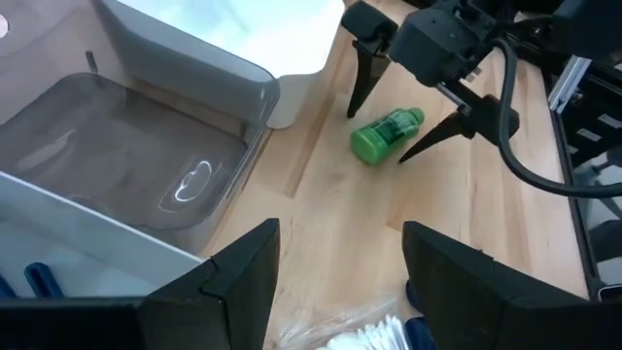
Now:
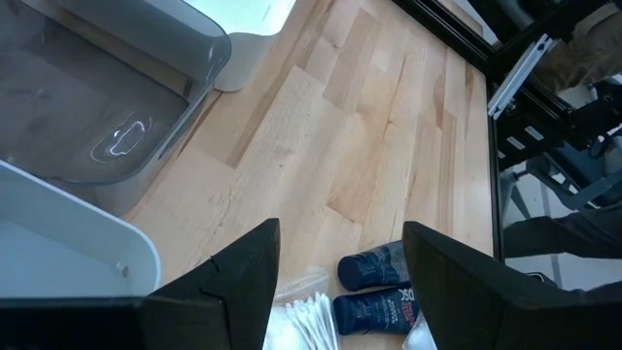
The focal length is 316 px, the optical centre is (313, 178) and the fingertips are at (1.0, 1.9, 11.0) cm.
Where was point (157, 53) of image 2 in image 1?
[215, 104]
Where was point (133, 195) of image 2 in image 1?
[206, 233]
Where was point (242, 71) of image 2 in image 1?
[291, 109]
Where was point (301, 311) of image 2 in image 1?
[374, 336]
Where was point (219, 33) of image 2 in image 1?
[268, 78]
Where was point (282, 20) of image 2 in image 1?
[324, 56]
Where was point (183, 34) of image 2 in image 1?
[236, 84]
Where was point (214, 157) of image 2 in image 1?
[273, 190]
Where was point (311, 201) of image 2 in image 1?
[369, 223]
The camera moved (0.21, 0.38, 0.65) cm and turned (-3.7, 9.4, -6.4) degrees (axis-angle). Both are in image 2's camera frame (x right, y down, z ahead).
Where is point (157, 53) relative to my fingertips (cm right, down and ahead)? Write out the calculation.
In image 1: (215, 104)
Lens distortion: small
Without the rotation = (215, 104) rotated by (3.7, -9.4, 6.4) degrees = (163, 62)
Shift in y = 62 − 53 = 9 px, too small to triangulate
Depth ≈ 25.1 cm
Right of the camera = (x − centre x) × depth ÷ focal length = (157 − 313) × 25.1 ÷ 316 = -12.4 cm
Down from the camera = (y − centre y) × depth ÷ focal length = (53 − 178) × 25.1 ÷ 316 = -9.9 cm
From the fingertips = (right, down, depth) − fingertips = (-12.4, -9.9, 25.1) − (1.0, 1.9, 11.0) = (-13.4, -11.8, 14.1) cm
Is that point where the fingertips would close? no
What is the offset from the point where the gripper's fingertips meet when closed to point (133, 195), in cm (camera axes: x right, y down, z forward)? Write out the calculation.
In image 1: (206, 233)
Lens distortion: small
Without the rotation = (206, 233) rotated by (3.7, -9.4, 6.4) degrees = (141, 199)
Shift in x = 141 − 133 = 8 px, too small to triangulate
Depth ≈ 19.1 cm
Right of the camera = (x − centre x) × depth ÷ focal length = (133 − 313) × 19.1 ÷ 316 = -10.9 cm
Down from the camera = (y − centre y) × depth ÷ focal length = (195 − 178) × 19.1 ÷ 316 = 1.0 cm
From the fingertips = (right, down, depth) − fingertips = (-10.9, 1.0, 19.1) − (1.0, 1.9, 11.0) = (-11.9, -0.9, 8.1) cm
Is that point where the fingertips would close? no
